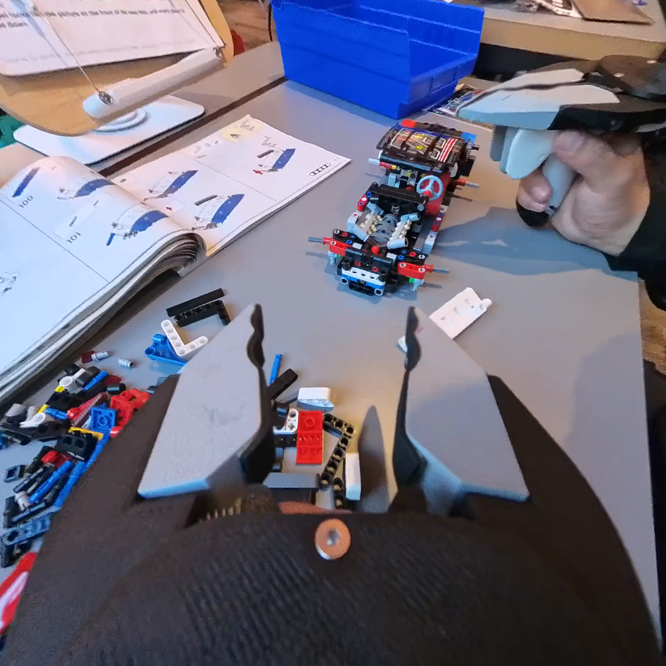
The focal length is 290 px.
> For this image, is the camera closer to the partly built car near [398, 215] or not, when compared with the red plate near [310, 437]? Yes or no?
no
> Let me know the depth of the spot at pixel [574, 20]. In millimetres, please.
531 millimetres
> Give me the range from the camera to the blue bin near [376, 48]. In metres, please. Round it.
0.42 metres
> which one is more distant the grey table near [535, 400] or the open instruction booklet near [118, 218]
the open instruction booklet
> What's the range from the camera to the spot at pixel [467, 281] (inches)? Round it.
11 inches
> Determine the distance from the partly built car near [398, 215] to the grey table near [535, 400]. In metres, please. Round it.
0.19 metres
